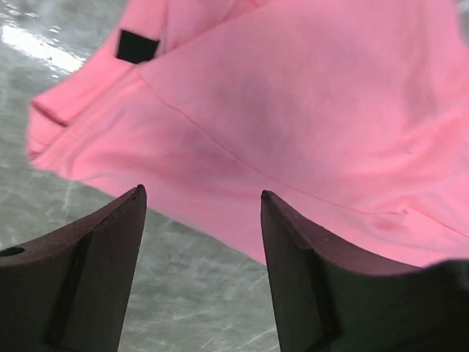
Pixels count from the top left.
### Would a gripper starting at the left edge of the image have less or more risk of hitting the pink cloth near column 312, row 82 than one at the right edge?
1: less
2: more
1

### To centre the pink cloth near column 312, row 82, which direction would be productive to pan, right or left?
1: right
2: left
1

